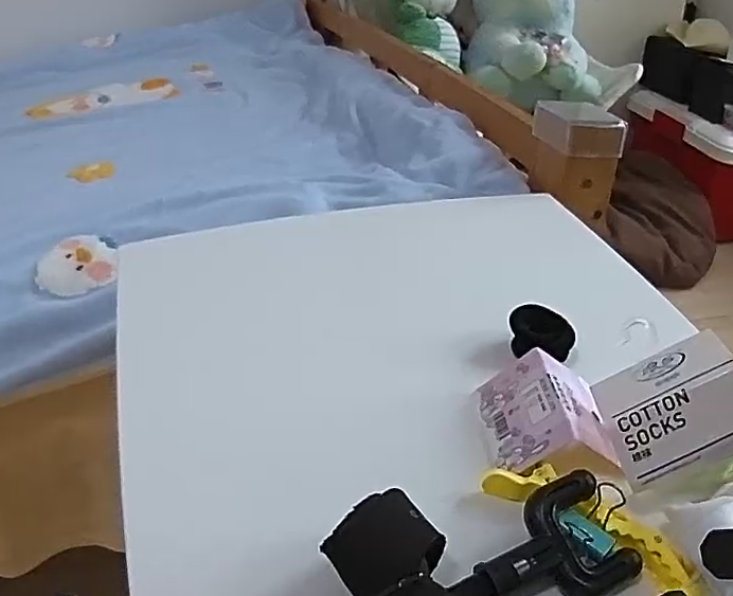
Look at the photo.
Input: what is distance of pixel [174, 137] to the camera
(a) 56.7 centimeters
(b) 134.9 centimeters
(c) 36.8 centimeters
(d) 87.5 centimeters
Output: (d) 87.5 centimeters
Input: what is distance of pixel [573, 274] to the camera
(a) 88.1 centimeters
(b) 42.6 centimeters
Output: (b) 42.6 centimeters
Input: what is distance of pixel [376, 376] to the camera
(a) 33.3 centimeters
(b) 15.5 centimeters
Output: (a) 33.3 centimeters
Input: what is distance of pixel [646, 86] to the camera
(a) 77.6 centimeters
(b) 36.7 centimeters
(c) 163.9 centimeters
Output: (c) 163.9 centimeters
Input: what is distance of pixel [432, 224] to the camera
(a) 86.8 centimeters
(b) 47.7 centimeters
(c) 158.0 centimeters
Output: (b) 47.7 centimeters
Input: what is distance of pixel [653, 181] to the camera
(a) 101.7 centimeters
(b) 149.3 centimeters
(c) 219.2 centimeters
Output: (b) 149.3 centimeters
